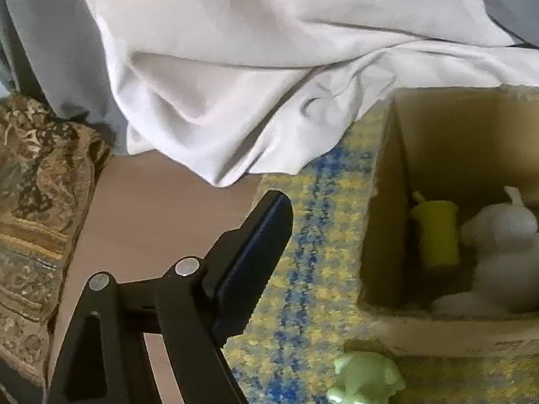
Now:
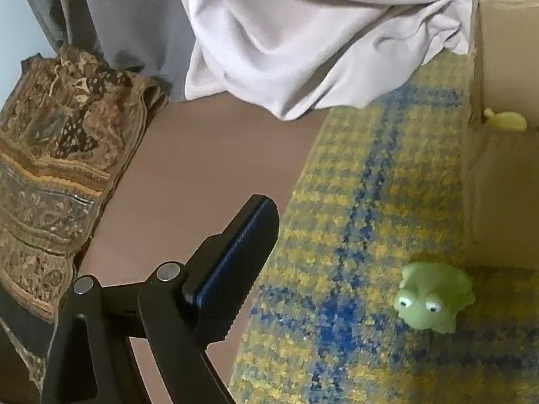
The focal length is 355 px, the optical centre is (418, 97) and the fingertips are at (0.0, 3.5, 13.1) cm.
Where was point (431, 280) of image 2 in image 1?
[358, 378]
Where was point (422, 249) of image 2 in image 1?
[355, 335]
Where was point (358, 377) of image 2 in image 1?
out of view
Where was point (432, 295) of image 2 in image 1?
[359, 395]
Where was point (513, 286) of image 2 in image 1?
[442, 373]
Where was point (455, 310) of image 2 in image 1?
[386, 398]
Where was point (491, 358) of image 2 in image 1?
out of view
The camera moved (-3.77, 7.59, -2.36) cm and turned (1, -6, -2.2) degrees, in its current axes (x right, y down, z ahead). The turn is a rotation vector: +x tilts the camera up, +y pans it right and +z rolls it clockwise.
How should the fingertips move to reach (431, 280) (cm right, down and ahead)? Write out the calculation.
In image 1: (358, 378)
Lens distortion: too large to triangulate
Depth ≈ 21.1 cm
Right of the camera ≈ 0.8 cm
Down from the camera ≈ 12.0 cm
Offset = (right, down, depth) − fingertips = (0.8, 12.0, 21.1) − (0.0, 3.5, 13.1) = (0.8, 8.5, 8.0) cm
Between the fingers? no
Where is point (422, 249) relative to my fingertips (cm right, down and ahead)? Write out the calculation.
In image 1: (355, 335)
Lens distortion: too large to triangulate
Depth ≈ 26.3 cm
Right of the camera ≈ 0.3 cm
Down from the camera ≈ 12.0 cm
Offset = (right, down, depth) − fingertips = (0.3, 12.0, 26.3) − (0.0, 3.5, 13.1) = (0.3, 8.5, 13.2) cm
Between the fingers? no
